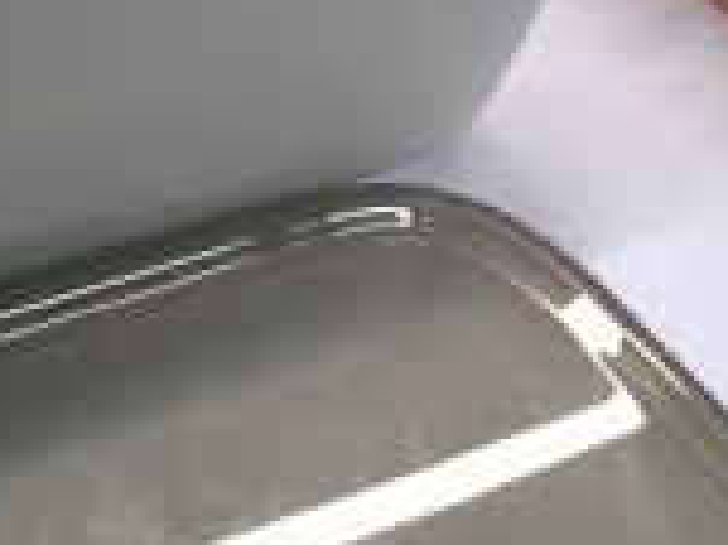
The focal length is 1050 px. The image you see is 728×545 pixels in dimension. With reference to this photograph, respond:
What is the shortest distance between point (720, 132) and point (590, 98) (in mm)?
30

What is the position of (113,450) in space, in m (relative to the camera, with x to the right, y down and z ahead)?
(-0.034, 0.024, 0.138)

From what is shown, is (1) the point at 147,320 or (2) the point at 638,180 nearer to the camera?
(1) the point at 147,320

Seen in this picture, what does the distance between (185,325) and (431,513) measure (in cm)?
4.5

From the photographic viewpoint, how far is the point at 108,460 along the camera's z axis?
13.7cm

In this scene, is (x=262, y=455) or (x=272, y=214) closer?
(x=262, y=455)

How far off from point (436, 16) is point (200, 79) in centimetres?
4.3

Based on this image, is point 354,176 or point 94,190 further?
point 354,176

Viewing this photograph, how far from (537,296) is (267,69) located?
6.3 centimetres

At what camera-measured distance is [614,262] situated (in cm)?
19.7

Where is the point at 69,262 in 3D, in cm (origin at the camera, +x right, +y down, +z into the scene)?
(-4.4, -0.1, 15.4)

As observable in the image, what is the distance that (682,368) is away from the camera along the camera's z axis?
0.589ft

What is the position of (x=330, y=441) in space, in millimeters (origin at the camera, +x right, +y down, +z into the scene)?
(-5, 24, 149)

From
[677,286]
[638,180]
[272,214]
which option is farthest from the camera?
[638,180]

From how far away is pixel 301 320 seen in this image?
163 mm

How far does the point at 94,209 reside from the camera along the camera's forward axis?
0.149 m

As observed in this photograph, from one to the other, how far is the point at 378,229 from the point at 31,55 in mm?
76

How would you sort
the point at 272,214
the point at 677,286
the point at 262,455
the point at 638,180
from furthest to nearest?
the point at 638,180, the point at 677,286, the point at 272,214, the point at 262,455

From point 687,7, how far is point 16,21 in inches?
8.08

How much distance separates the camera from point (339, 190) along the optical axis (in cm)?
18.4

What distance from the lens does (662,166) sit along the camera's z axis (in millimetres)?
224

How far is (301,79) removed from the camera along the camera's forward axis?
0.156 meters

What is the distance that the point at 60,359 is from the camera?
14.5cm
